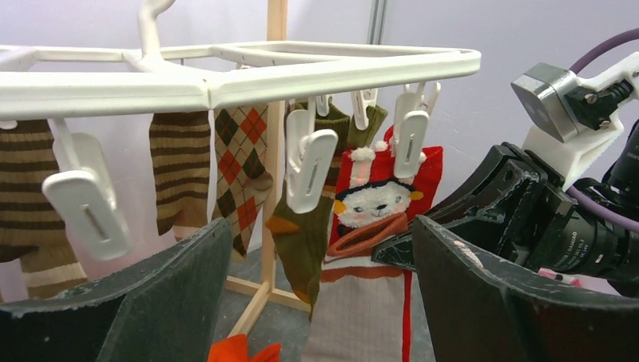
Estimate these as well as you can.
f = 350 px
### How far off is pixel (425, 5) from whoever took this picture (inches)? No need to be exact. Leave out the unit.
31

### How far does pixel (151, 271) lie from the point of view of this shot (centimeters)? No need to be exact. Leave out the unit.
9

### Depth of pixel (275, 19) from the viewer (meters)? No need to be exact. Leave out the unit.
0.45

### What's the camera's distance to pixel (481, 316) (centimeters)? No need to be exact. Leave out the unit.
8

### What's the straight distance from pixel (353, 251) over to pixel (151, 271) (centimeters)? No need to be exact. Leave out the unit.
18

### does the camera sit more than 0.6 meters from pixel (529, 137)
No

